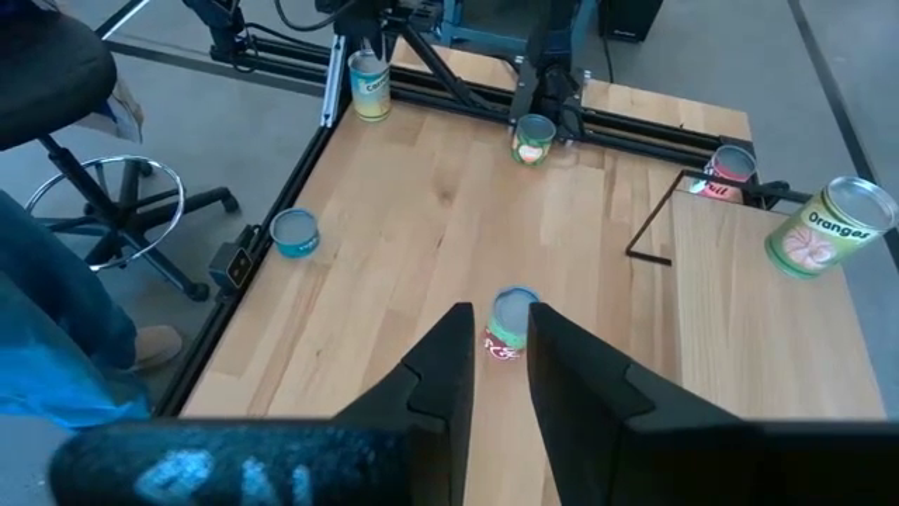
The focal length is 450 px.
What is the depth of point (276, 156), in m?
1.830
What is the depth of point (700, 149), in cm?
82.0
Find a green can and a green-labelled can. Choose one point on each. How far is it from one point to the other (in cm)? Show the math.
Green can: pixel (850, 211), depth ≈ 44.3 cm
Green-labelled can: pixel (535, 128), depth ≈ 75.5 cm
Offset in the image plane ≈ 30.0 cm
Depth offset = 75.5 - 44.3 = 31.2 cm
Distance = √(offset in the image plane² + depth offset²) = √(30.0² + 31.2²) = 43.3 cm
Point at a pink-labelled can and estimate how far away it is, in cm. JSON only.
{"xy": [507, 325], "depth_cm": 52.7}
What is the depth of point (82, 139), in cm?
175.6
